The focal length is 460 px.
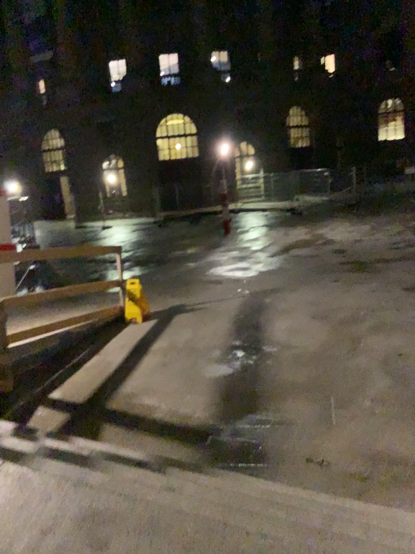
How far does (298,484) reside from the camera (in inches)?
122

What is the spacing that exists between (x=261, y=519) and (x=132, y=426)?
7.73 feet

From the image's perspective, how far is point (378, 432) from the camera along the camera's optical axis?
12.0 ft

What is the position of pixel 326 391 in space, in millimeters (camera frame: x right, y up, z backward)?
(1135, -1143, -4395)

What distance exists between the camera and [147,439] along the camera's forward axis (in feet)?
12.3

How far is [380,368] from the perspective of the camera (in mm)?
4777

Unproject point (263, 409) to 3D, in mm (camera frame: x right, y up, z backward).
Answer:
(516, -1246, -4188)

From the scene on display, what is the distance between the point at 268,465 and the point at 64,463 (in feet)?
4.83

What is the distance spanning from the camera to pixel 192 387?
470 centimetres

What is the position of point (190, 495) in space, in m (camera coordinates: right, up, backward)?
(-0.08, -1.08, -2.23)

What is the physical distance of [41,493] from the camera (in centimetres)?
206

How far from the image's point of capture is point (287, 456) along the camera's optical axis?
3.46 m

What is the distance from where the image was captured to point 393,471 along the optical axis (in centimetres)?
320

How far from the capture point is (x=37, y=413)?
14.5ft
